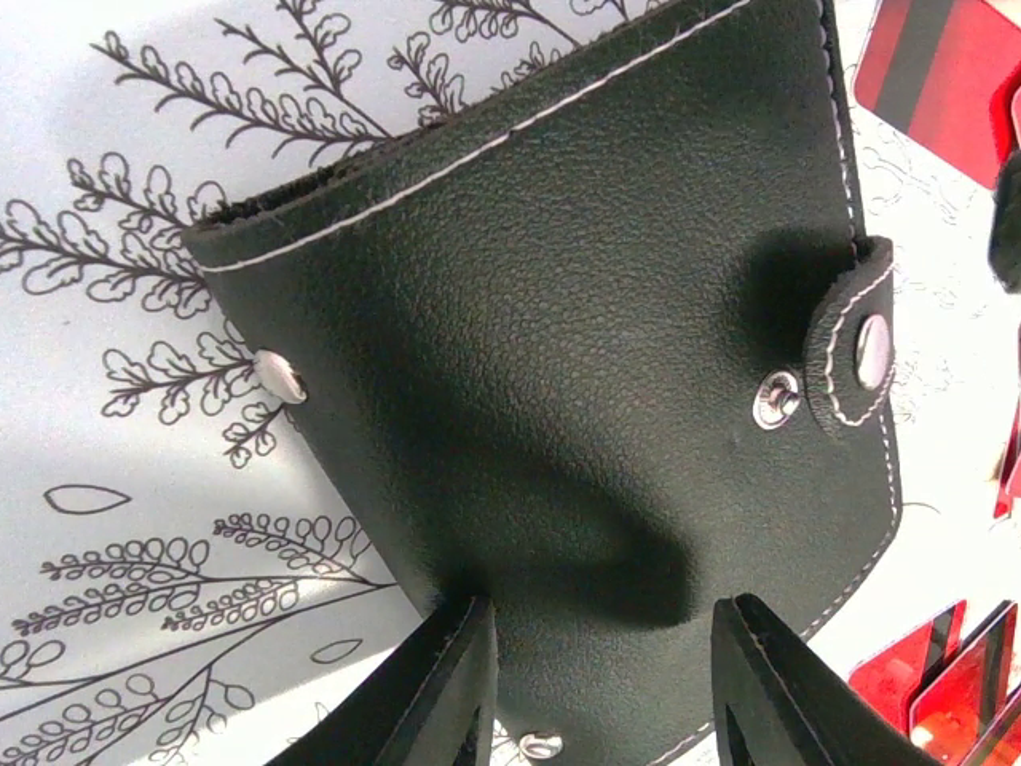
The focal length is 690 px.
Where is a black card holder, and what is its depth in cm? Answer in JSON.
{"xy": [536, 286], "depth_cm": 7.8}
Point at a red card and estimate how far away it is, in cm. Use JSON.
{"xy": [950, 56], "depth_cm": 12.2}
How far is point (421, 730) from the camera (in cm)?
6.4
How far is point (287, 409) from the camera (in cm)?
7.7
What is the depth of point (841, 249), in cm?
10.1
